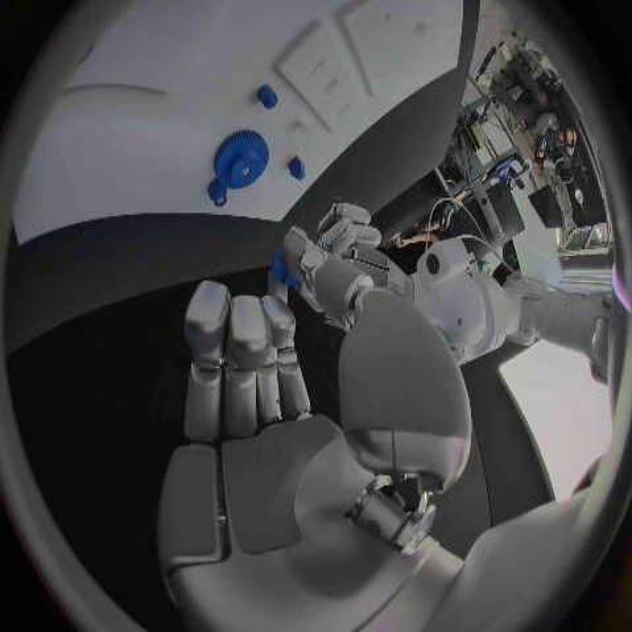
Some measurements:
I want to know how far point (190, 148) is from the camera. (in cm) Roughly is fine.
11 centimeters
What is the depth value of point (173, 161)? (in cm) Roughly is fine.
11 centimeters
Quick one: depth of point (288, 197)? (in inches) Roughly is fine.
11 inches
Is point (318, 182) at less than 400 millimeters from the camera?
Yes
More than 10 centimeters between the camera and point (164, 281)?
Yes
